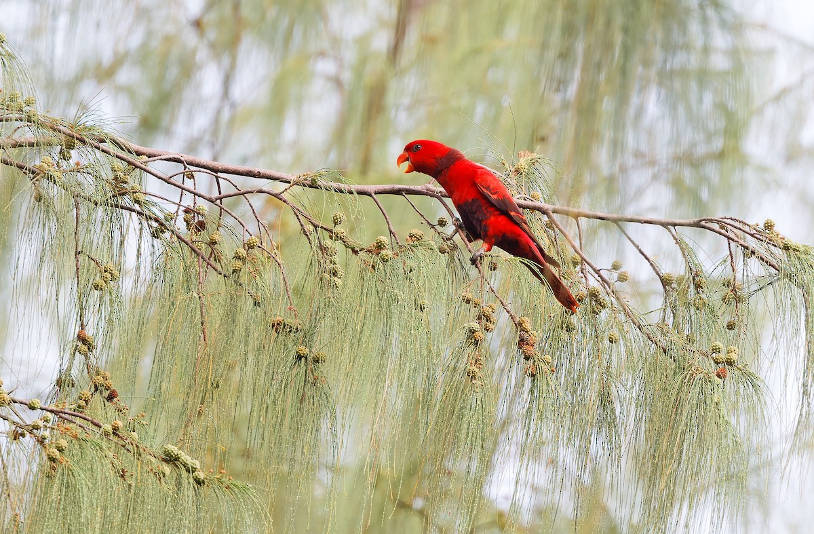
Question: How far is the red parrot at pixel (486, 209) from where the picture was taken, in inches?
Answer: I'd estimate 53.1 in.

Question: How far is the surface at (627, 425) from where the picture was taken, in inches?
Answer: I'd estimate 44.1 in.

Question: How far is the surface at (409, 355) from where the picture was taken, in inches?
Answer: I'd estimate 44.1 in.

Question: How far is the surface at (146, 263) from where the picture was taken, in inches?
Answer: I'd estimate 45.0 in.

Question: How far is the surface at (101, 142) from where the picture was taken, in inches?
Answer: I'd estimate 45.0 in.

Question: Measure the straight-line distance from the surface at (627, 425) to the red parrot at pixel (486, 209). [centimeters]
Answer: Best guess: 32.5 cm.

